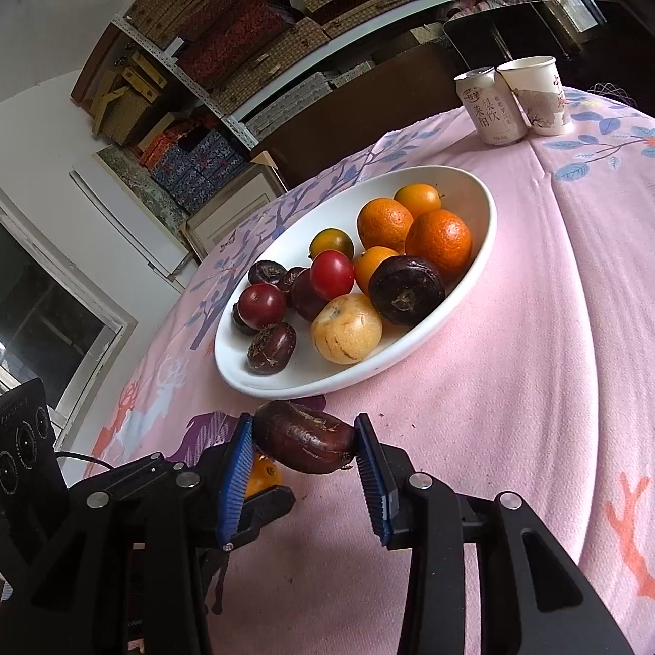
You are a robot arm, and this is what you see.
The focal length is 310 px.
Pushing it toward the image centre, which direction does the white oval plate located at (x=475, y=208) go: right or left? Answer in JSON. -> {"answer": "left"}
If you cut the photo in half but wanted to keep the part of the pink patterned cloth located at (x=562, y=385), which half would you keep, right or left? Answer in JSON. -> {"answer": "right"}
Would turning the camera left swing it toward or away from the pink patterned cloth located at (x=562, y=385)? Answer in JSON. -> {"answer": "away from"}
